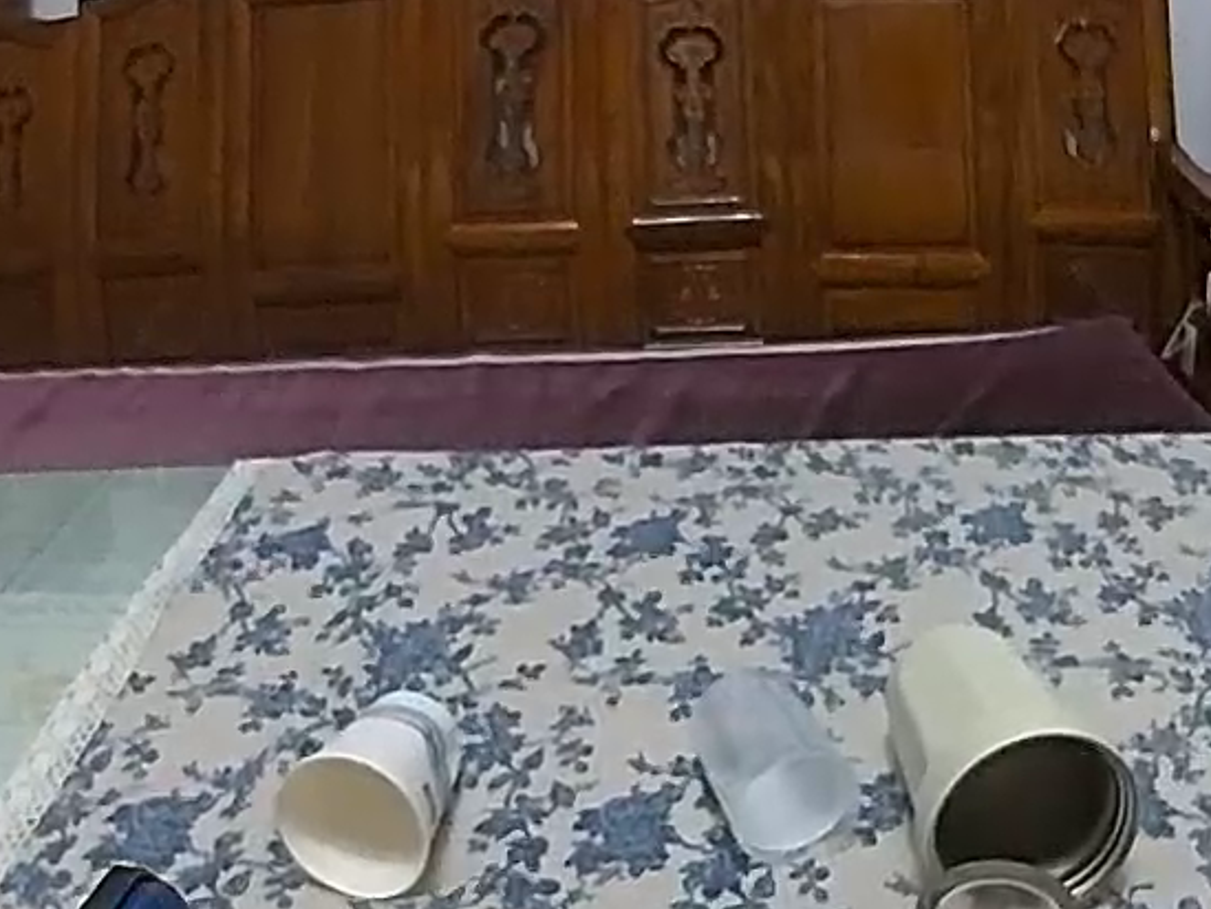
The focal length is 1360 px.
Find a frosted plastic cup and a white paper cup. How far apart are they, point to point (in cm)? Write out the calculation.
Frosted plastic cup: pixel (773, 762), depth ≈ 57.0 cm
White paper cup: pixel (365, 793), depth ≈ 54.5 cm
Offset in the image plane ≈ 17.2 cm
Depth offset = 57.0 - 54.5 = 2.5 cm
Distance = sqrt(offset in the image plane^2 + depth offset^2) = sqrt(17.2^2 + 2.5^2) = 17.4 cm
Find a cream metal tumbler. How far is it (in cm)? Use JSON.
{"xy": [1006, 762], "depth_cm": 54.6}
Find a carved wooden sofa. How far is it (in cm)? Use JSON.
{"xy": [526, 179], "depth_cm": 161.8}
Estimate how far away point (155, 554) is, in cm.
87.3
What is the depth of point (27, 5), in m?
1.589
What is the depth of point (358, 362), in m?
1.584
